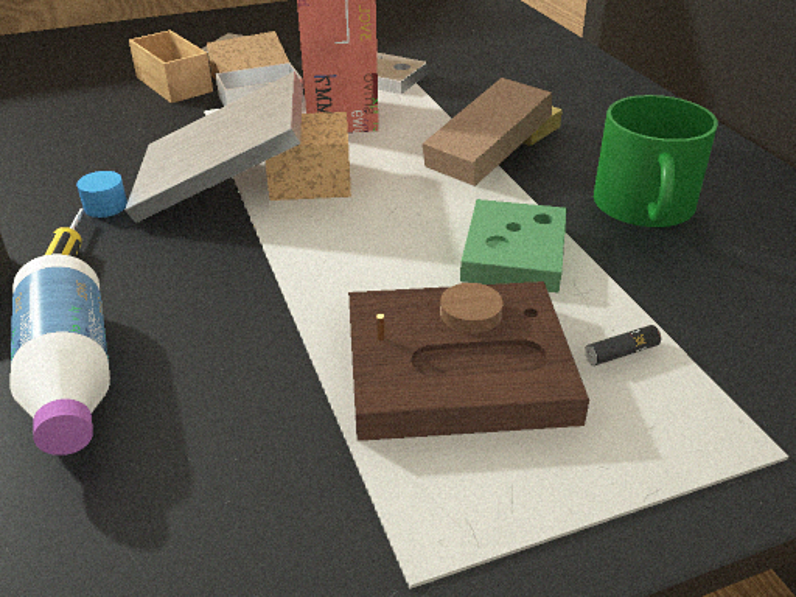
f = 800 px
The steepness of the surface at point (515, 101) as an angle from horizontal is 11°.
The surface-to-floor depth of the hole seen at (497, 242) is 4 millimetres.
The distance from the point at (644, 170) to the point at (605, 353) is 189 millimetres.
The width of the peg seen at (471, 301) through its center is 40 millimetres.
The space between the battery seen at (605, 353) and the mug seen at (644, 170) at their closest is 114 millimetres.
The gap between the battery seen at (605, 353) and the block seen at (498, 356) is 16 millimetres.
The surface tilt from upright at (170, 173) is 65°.
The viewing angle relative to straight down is 52°.
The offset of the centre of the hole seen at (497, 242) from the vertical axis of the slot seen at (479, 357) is 135 millimetres.
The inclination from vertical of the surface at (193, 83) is 0°.
